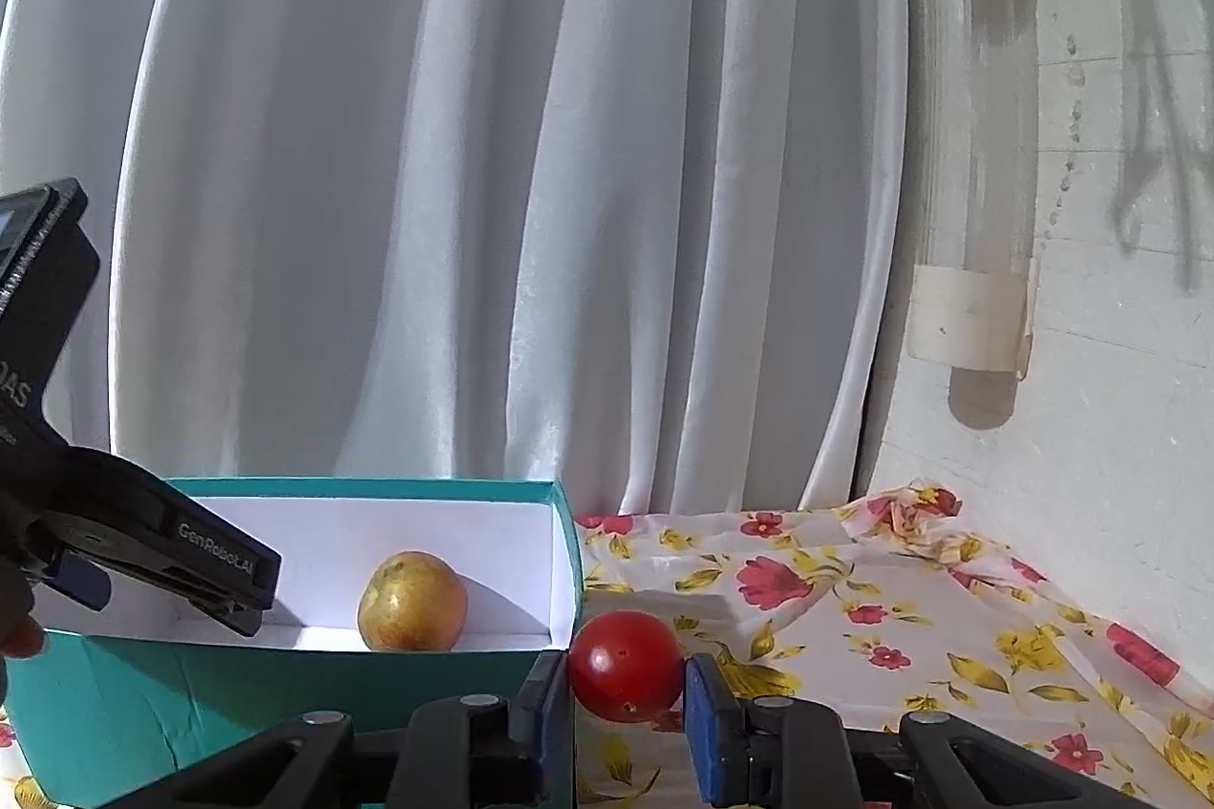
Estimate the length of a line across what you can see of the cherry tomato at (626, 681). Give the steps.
Actual size: about 2.2 cm
Opposite edges: (626, 610), (626, 722)
Size in the image = 722 - 610 = 112 px
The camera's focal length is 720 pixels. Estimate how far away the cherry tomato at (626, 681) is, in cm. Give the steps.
Depth = focal length * actual size / size in the image = 720 * 2.2 / 112 = 14.1 cm
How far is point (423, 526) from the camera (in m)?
0.442
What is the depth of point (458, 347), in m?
0.566
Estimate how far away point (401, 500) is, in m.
0.435
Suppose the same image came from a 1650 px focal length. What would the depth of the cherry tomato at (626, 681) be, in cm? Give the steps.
Depth = focal length * actual size / size in the image = 1650 * 2.2 / 112 = 32.4 cm
